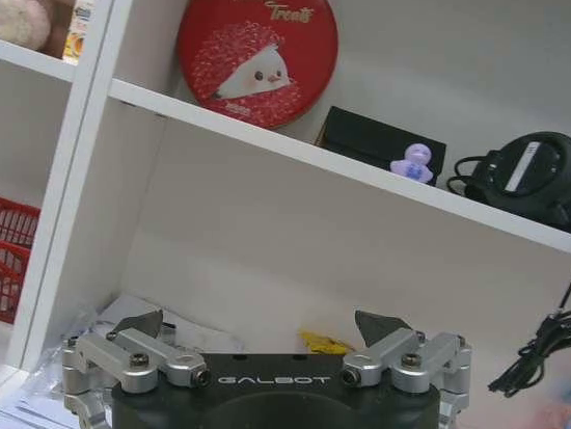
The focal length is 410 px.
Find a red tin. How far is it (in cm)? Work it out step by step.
Location: (257, 49)
Edge pixels: (177, 51), (337, 51)
Size in the image = 337 - 177 = 160 px
Actual size ~ 21.7 cm
Depth = focal length * actual size / size in the image = 410 * 21.7 / 160 = 55.6 cm
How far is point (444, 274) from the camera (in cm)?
65.0
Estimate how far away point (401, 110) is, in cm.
61.6
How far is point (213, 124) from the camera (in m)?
0.41
